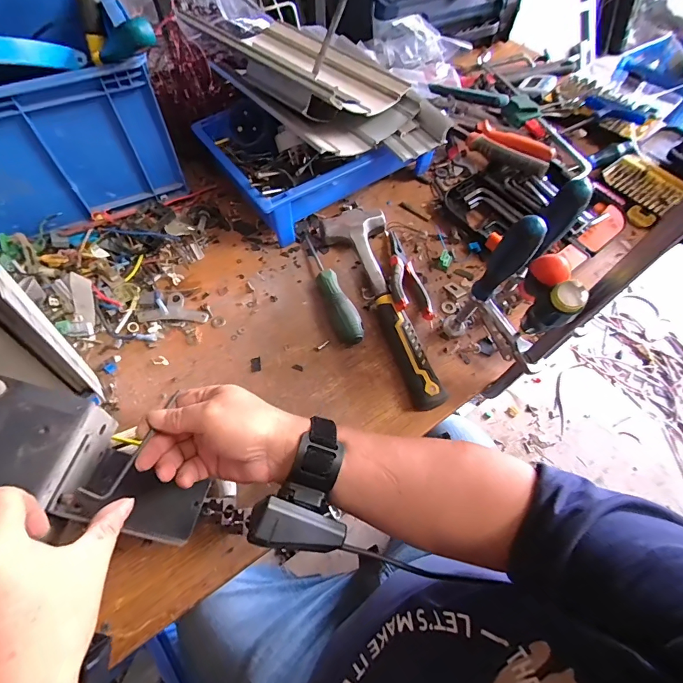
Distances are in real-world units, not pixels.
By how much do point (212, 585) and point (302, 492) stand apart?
156 mm

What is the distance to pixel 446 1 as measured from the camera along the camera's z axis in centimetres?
74.8

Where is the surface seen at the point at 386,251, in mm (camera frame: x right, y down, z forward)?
(65, -130, 561)

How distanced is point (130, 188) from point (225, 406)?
0.434 metres

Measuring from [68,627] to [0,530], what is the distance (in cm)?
6.1

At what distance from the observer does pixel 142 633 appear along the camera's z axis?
0.344 metres

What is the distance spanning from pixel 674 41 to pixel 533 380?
4.639 feet

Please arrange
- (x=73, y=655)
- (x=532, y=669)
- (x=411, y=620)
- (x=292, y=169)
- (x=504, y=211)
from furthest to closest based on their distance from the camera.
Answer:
(x=504, y=211) > (x=292, y=169) > (x=411, y=620) > (x=532, y=669) > (x=73, y=655)

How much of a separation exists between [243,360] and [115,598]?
0.843 ft

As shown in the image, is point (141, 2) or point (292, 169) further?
point (141, 2)

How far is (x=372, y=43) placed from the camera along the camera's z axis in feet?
2.367

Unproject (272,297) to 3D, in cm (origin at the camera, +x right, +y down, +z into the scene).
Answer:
(-9.3, -5.8, 51.6)

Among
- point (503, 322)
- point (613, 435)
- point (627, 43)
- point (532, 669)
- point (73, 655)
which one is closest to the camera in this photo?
point (73, 655)

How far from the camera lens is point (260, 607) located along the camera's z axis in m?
0.511

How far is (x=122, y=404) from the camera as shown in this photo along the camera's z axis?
1.435ft

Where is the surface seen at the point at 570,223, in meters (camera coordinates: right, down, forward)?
(0.227, -0.117, 0.382)

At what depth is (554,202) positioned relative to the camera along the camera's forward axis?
0.382 meters

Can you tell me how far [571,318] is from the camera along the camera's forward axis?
30.9cm

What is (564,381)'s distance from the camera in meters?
1.149

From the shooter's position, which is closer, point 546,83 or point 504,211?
point 504,211

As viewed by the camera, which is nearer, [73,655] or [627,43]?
[73,655]

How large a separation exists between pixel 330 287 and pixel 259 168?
0.213 meters

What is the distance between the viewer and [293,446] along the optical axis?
0.969ft
